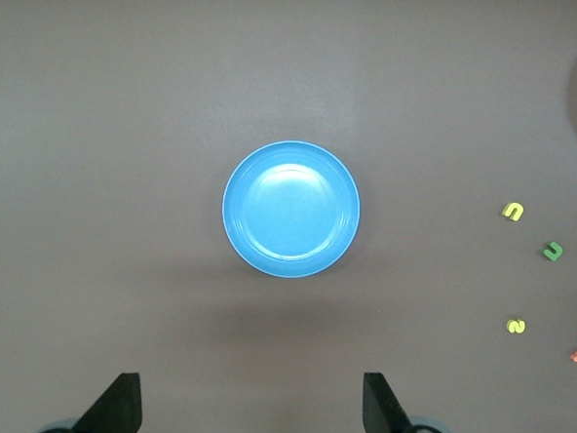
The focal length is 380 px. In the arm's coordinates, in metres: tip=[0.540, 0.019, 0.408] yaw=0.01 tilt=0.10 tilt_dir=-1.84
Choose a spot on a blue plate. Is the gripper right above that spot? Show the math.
Blue plate: at (291, 204)
Where the gripper would land: (277, 230)
Offset right in the picture ≈ 0.022 m
Offset up in the picture ≈ 0.038 m
Picture right, in the arm's axes = (cos(yaw), sin(yaw)) = (cos(0.01), sin(0.01)) = (1.000, 0.010)
Picture up, in the arm's axes = (-sin(yaw), cos(yaw)) = (-0.010, 1.000)
Move = offset right × picture right + offset up × picture up = 0.022 × (1.000, 0.010) + 0.038 × (-0.010, 1.000) = (0.022, 0.038) m
Target = tip + move = (0.540, 0.019) + (0.022, 0.038) = (0.562, 0.057) m
Distance to move = √(0.022² + 0.038²) = 0.044 m
Lined up (within 0.02 m)? 0.044 ≥ 0.02, so no
